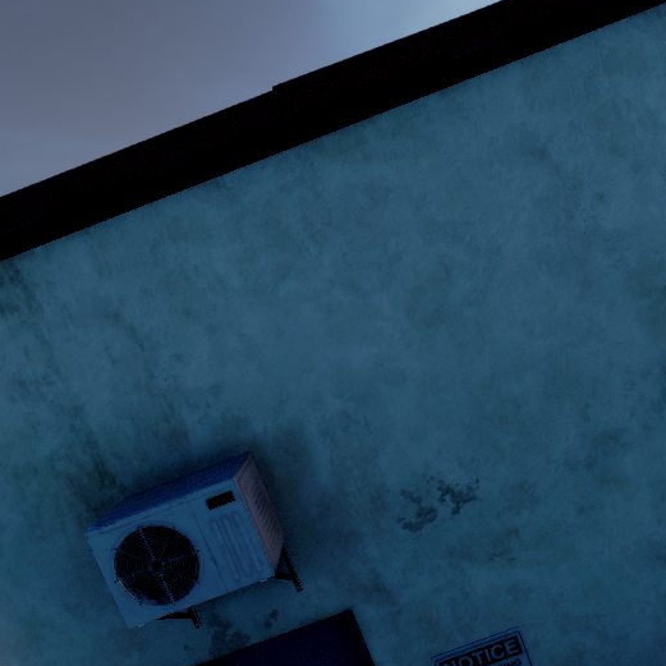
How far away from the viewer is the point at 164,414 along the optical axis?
2353 mm

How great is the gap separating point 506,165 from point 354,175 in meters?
0.83

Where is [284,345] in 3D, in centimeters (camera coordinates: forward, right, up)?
(232, -27, -8)

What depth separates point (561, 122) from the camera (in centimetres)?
222

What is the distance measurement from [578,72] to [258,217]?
73.8 inches

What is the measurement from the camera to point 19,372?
2.36 metres

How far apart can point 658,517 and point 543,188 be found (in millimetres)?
2053

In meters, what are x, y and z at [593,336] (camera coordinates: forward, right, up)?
(2.27, 1.49, -0.02)

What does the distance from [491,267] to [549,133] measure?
770 mm

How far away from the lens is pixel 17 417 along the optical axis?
2374 mm

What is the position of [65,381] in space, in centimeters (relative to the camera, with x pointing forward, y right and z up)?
(236, -150, -28)

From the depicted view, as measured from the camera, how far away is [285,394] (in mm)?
2331

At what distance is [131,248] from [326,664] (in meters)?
2.86

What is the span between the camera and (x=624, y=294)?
2259 mm

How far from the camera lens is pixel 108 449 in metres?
2.37

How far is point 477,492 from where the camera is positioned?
2336mm

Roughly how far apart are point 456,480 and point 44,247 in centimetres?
265

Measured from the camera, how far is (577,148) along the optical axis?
7.30 ft
